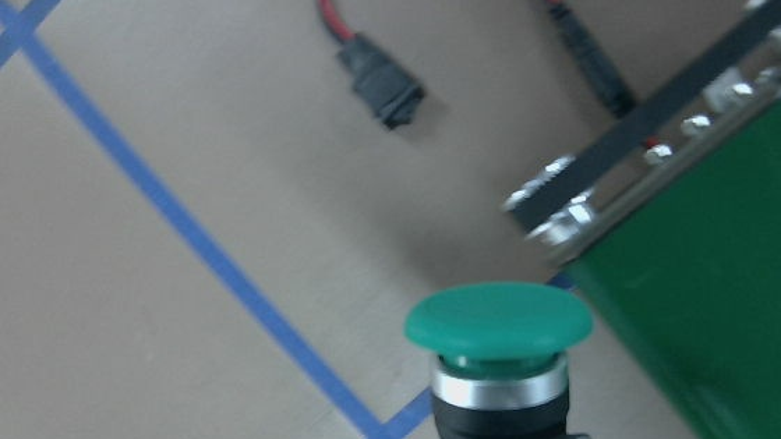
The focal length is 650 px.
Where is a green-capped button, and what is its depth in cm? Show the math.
Pixel: (488, 328)
Edges: (405, 329), (590, 329)
Size in pixels = 590 - 405 = 185 px
True size: about 4.1 cm
Depth = focal length * true size / size in pixels = 650 * 4.1 / 185 = 14.4 cm
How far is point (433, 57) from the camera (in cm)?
26.6
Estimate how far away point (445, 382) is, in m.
0.139
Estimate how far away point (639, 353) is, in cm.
20.4
